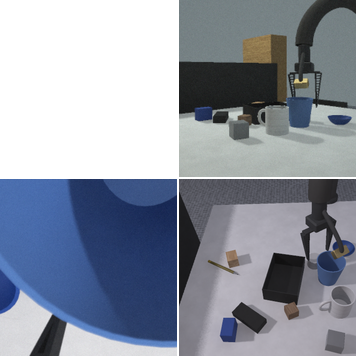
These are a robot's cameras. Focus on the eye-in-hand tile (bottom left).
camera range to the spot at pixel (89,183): 4.0 inches
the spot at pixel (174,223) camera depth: 4.0 inches
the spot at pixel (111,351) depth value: 8.6 inches
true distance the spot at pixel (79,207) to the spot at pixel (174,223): 2.0 inches
